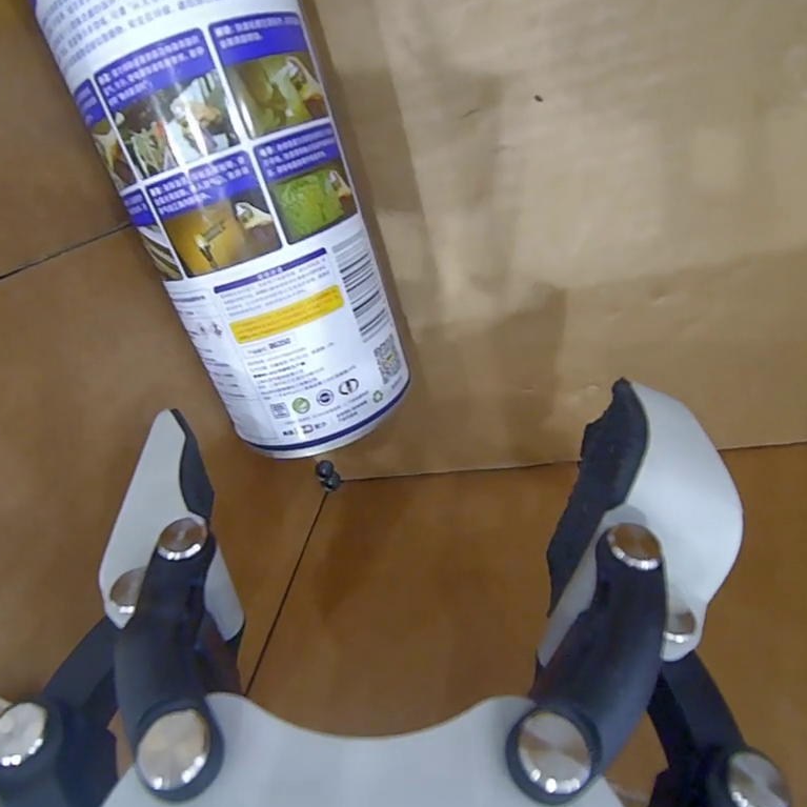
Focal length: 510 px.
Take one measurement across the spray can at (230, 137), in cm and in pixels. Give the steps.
Real size ≈ 5.8 cm
Edges: (111, 177), (329, 104)
Size in the image = √((329 − 111)² + (177 − 104)²) = 230 px
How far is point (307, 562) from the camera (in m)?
0.216
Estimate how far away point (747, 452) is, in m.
0.194
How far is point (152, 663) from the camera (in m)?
0.067
